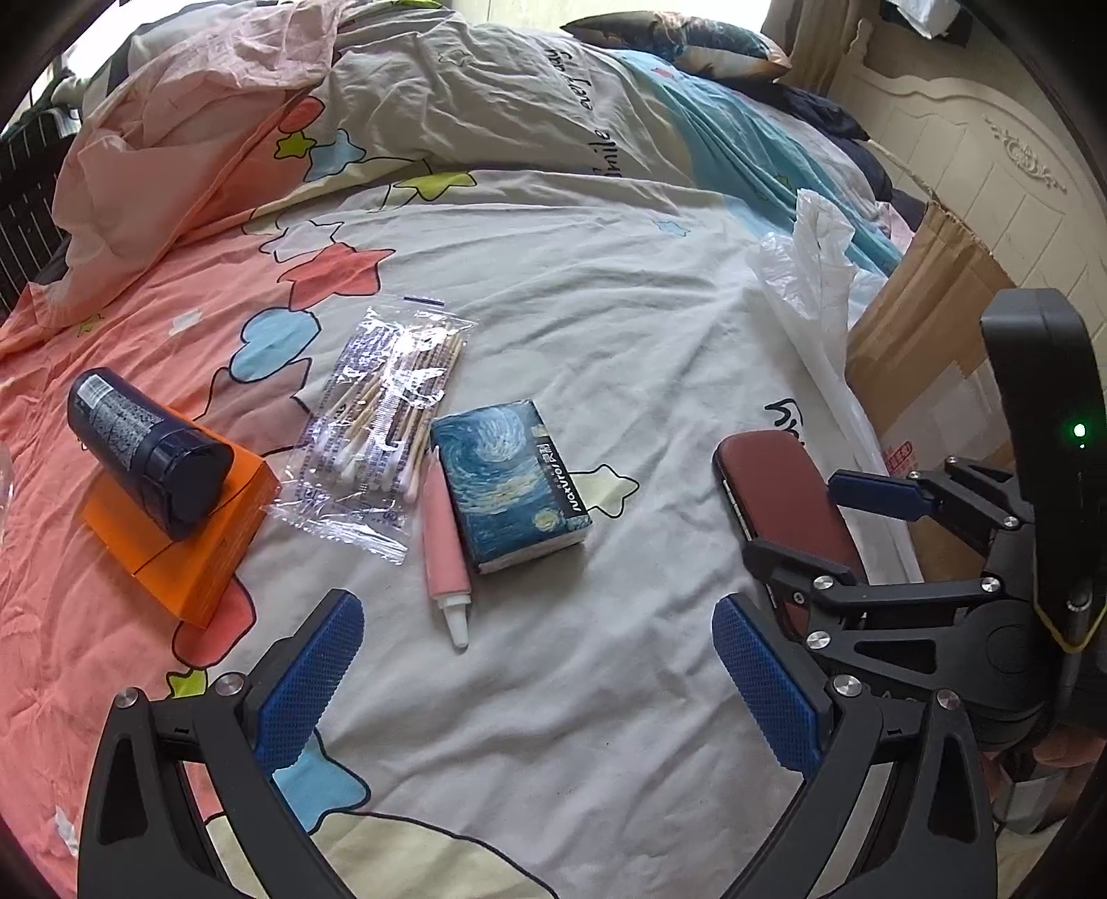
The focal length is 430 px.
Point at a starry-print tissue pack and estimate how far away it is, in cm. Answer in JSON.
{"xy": [517, 501], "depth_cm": 15.4}
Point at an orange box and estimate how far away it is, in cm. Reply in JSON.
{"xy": [186, 575], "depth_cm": 12.1}
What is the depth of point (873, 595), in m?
0.097
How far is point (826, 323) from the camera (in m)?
0.235
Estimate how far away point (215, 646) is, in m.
0.128
